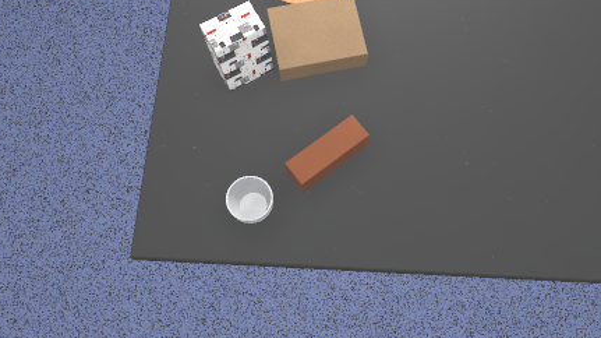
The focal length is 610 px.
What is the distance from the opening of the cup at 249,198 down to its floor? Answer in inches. approx. 1.7 inches
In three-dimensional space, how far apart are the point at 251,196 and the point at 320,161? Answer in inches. approx. 4.6 inches
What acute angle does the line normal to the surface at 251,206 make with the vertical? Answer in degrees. approx. 0°
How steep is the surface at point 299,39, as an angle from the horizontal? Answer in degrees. approx. 0°
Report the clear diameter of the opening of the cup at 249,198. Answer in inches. approx. 2.4 inches
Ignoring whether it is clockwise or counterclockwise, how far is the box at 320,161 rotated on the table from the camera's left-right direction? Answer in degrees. approx. 37°
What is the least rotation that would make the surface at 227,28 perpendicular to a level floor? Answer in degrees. approx. 90°
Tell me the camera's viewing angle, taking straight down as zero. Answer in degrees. approx. 18°
